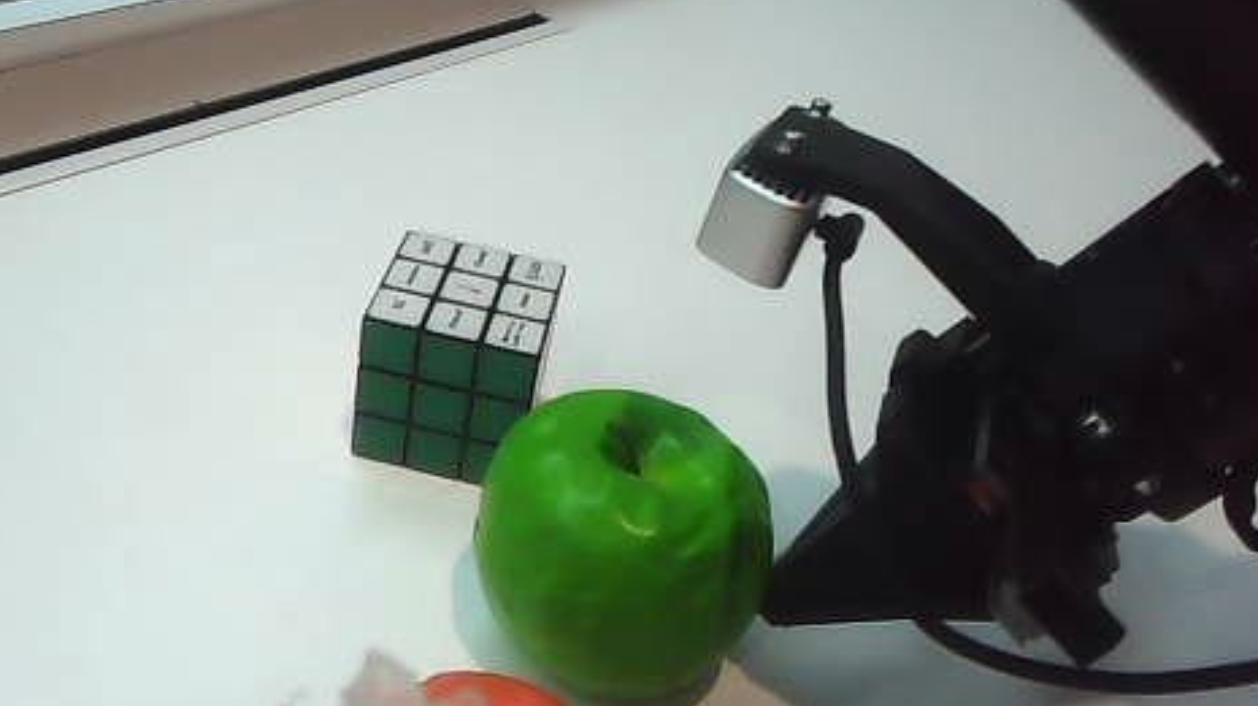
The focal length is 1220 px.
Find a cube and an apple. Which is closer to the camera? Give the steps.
Cube: at (461, 309), depth ≈ 38.8 cm
Apple: at (623, 523), depth ≈ 30.1 cm
Comparison: 30.1 < 38.8
Closer to the camera: apple
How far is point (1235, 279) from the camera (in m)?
0.245
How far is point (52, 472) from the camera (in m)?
0.390
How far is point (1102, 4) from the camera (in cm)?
23.4
